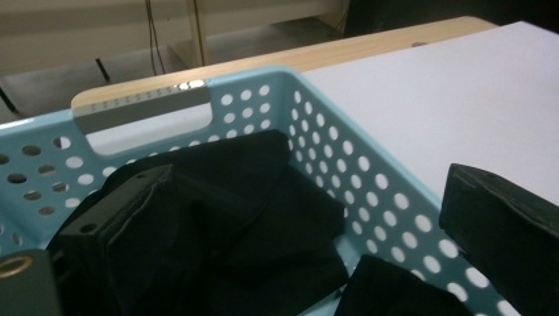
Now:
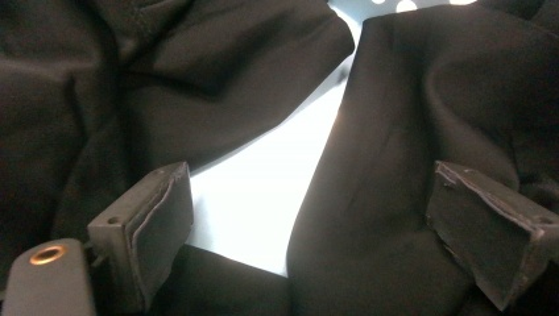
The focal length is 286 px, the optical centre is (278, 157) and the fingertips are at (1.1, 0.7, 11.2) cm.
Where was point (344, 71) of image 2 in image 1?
[339, 292]
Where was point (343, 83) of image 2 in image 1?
[338, 299]
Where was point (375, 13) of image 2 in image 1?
[368, 254]
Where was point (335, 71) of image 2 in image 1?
[333, 293]
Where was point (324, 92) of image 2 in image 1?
[325, 303]
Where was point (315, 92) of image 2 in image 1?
[318, 303]
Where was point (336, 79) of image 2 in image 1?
[334, 297]
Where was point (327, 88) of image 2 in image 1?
[327, 301]
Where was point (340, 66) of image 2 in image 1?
[337, 290]
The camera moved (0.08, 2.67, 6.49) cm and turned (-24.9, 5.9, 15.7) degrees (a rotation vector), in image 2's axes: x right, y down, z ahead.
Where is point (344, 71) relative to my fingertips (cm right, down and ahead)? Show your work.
Same point in image 1: (339, 292)
Lens distortion: small
With the camera's turn undone = (339, 292) rotated by (24.9, -5.9, -15.7) degrees = (319, 144)
Disparity in y = 144 − 71 = 73 px
Pixels from centre = 144 − 157 = -13 px
Depth = (focal length × move down − pixels from centre × move ahead) / disparity = (286 × 2.67 − (-13) × 6.49) / 73 = (763.62 − (-84.37)) / 73 = 847.99 / 73 = 11.6 cm
Right of the camera = (x − centre x) × depth / focal length = (344 − 278) × 11.6 / 286 = 2.7 cm
Down from the camera = (y − centre y) × depth / focal length = (71 − 157) × 11.6 / 286 = -3.5 cm
Offset = (right, down, depth) − fingertips = (2.7, -3.5, 11.6) − (1.1, 0.7, 11.2) = (1.6, -4.2, 0.4) cm
Between the fingers? no
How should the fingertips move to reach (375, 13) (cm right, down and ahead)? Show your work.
Same point in image 1: (368, 254)
Lens distortion: small
With the camera's turn undone = (368, 254) rotated by (24.9, -5.9, -15.7) degrees = (339, 104)
Disparity in y = 104 − 13 = 91 px
Pixels from centre = 104 − 157 = -53 px
Depth = (focal length × move down − pixels from centre × move ahead) / disparity = (286 × 2.67 − (-53) × 6.49) / 91 = (763.62 − (-343.97)) / 91 = 1107.59 / 91 = 12.2 cm
Right of the camera = (x − centre x) × depth / focal length = (375 − 278) × 12.2 / 286 = 4.1 cm
Down from the camera = (y − centre y) × depth / focal length = (13 − 157) × 12.2 / 286 = -6.1 cm
Offset = (right, down, depth) − fingertips = (4.1, -6.1, 12.2) − (1.1, 0.7, 11.2) = (3.0, -6.8, 1.0) cm
Between the fingers? no
